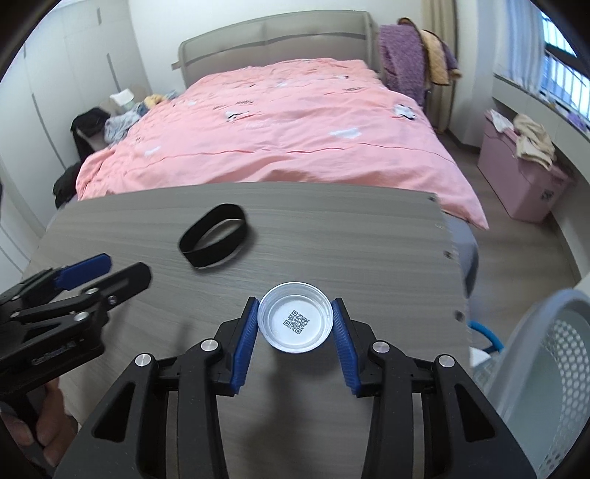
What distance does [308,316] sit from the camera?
11.8 cm

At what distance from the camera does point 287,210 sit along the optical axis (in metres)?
0.207

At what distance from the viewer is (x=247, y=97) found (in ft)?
2.840

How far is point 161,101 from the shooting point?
148.0 cm

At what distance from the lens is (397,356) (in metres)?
0.066

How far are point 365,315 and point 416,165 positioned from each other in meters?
0.360

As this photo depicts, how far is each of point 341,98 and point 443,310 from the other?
2.525 feet

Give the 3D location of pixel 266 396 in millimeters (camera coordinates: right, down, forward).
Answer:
(-17, 89, 112)

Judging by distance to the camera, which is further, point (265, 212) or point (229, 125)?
point (229, 125)

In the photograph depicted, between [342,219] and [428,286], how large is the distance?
9.1 centimetres

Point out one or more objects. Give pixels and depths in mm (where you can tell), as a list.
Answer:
- white lid [296, 321]: 117 mm
- black band [213, 236]
- perforated basket [553, 369]

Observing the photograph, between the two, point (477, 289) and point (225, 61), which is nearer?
point (477, 289)

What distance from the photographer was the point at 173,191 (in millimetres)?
262

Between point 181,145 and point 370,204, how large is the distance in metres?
0.588

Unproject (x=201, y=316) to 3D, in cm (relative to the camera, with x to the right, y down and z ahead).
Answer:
(-6.9, 5.1, 15.0)

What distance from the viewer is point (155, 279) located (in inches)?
6.92

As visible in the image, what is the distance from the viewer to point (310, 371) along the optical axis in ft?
0.394
